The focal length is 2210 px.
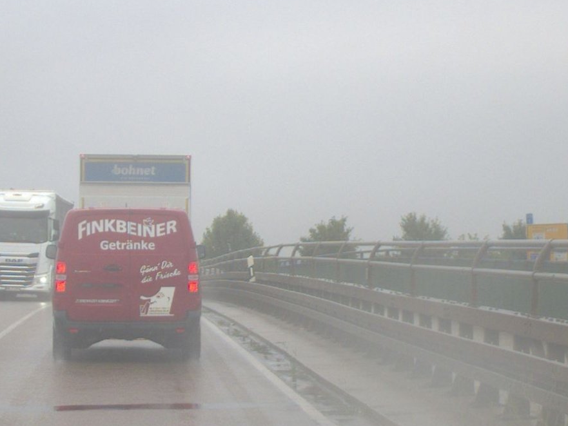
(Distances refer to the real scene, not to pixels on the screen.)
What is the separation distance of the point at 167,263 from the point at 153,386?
147 centimetres

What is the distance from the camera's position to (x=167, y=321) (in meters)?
26.3

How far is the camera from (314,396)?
21064 mm

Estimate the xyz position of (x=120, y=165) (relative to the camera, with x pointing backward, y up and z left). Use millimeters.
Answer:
(-49599, 1074, 3679)

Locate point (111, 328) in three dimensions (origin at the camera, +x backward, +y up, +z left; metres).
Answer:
(-26.30, -1.37, 2.06)

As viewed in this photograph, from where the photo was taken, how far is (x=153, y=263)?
2629cm

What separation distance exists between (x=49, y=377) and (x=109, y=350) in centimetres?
266

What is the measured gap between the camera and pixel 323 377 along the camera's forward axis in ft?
81.4

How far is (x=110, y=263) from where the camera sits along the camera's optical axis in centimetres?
2630

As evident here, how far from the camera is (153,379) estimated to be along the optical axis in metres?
26.4

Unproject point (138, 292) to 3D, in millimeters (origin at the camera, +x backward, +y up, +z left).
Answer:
(-26114, -942, 1729)

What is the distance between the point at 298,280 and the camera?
1669 inches

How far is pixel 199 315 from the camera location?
2641 centimetres

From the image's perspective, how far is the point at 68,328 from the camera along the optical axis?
26.2 m
